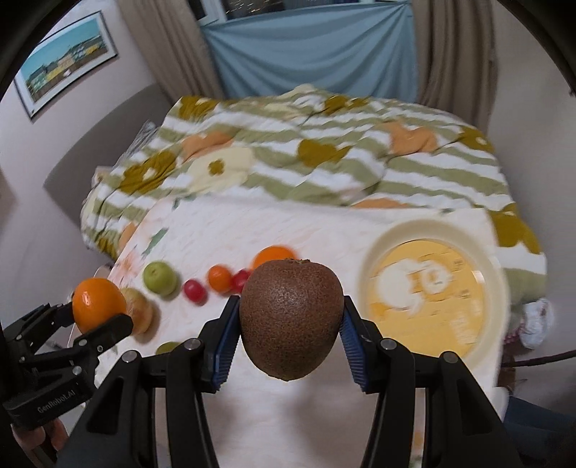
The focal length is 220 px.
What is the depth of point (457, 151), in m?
0.58
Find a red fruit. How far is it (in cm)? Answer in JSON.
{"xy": [194, 291], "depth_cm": 26.6}
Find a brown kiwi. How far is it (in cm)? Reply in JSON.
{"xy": [291, 301], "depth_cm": 9.3}
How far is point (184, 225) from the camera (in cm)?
37.4
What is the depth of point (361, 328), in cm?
8.6
